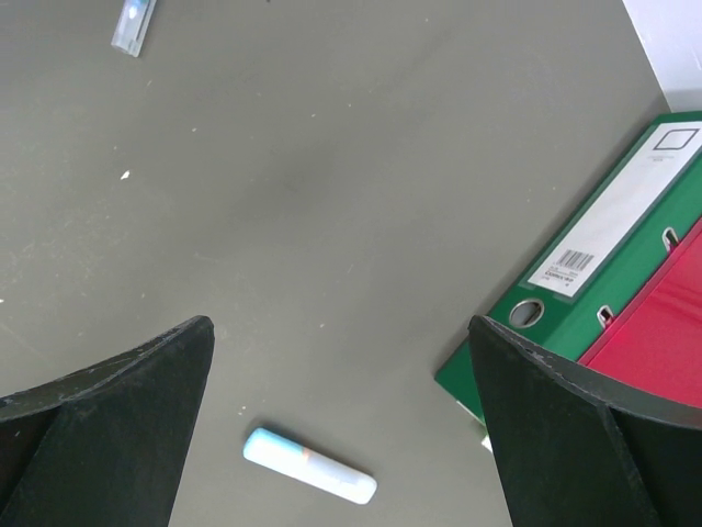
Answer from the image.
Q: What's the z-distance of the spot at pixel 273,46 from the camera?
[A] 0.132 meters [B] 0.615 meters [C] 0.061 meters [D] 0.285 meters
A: [D]
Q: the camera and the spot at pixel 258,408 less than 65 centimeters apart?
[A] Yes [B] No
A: [A]
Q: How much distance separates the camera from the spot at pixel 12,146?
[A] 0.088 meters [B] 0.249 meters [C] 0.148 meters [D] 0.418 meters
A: [B]
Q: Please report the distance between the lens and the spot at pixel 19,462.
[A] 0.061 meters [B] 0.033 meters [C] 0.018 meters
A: [A]
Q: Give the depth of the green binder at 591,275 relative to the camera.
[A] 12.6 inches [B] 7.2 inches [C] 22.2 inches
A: [A]
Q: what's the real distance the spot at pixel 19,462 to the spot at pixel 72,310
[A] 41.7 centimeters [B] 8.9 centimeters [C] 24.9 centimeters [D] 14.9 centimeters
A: [C]
